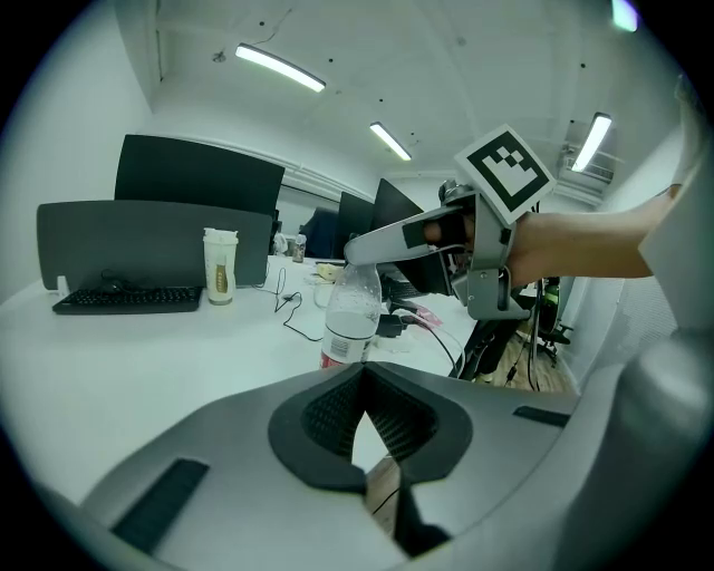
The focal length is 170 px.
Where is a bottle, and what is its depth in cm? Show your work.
Location: (354, 317)
Edge pixels: (326, 313), (378, 319)
Apparent size = √((378 - 326)² + (319 - 313)²) = 52 px
Physical size ≈ 6.0 cm
Depth = focal length · physical size / apparent size = 170 · 6.0 / 52 = 19.6 cm
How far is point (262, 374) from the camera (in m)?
0.234
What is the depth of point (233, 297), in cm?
43.8
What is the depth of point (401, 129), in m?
2.607
